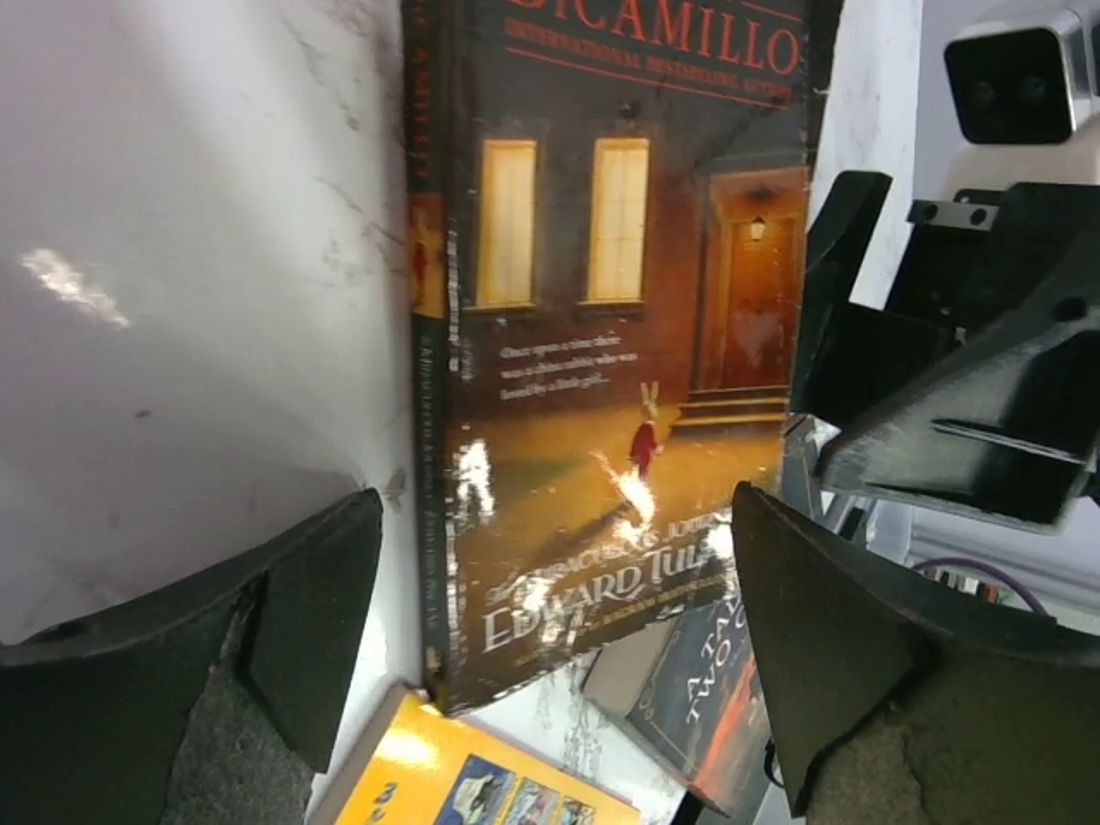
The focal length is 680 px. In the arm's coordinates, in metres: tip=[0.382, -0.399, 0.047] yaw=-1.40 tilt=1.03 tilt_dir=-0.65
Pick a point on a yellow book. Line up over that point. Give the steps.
Yellow book: at (421, 769)
Spot straight below the gripper: (491, 480)
Offset right in the picture: about -0.015 m
Offset up in the picture: about -0.081 m
Picture right, in the arm's axes = (cos(yaw), sin(yaw)) = (cos(-1.40), sin(-1.40)) = (0.170, -0.985)
Picture up, in the arm's axes = (-sin(yaw), cos(yaw)) = (0.985, 0.170)
Move = offset right * picture right + offset up * picture up = -0.015 * (0.170, -0.985) + (-0.081) * (0.985, 0.170) = (-0.082, 0.001) m
Target = tip + move = (0.382, -0.399) + (-0.082, 0.001) = (0.300, -0.398) m
Distance to move = sqrt((-0.082)^2 + 0.001^2) = 0.082 m
Lined up already (within 0.02 m)? 0.082 >= 0.02, so no
